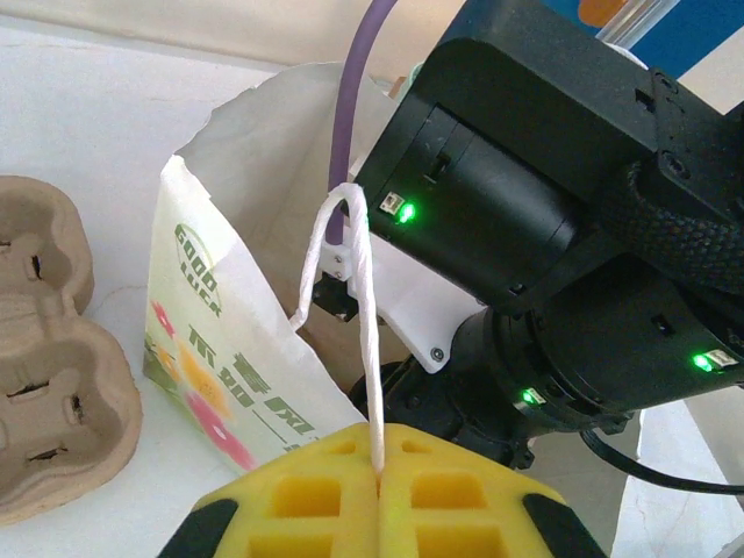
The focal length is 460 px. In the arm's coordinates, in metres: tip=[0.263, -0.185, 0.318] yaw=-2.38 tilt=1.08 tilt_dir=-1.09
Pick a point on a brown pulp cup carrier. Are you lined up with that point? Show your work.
Brown pulp cup carrier: at (71, 409)
Spot straight below the gripper: (185, 532)
Error right in the image: about -0.089 m
Error up in the image: about 0.065 m
Image right, in the arm's axes = (cos(yaw), sin(yaw)) = (cos(-2.38), sin(-2.38)) = (-0.724, -0.690)
Image up, in the arm's axes = (-sin(yaw), cos(yaw)) = (0.690, -0.724)
Move = error right * image right + error up * image up = -0.089 * (-0.724, -0.690) + 0.065 * (0.690, -0.724) = (0.109, 0.014) m
Goal = tip + move = (0.263, -0.185) + (0.109, 0.014) = (0.372, -0.171) m
Distance to move = sqrt(0.109^2 + 0.014^2) = 0.110 m
Lined up (within 0.02 m)? 0.110 >= 0.02, so no
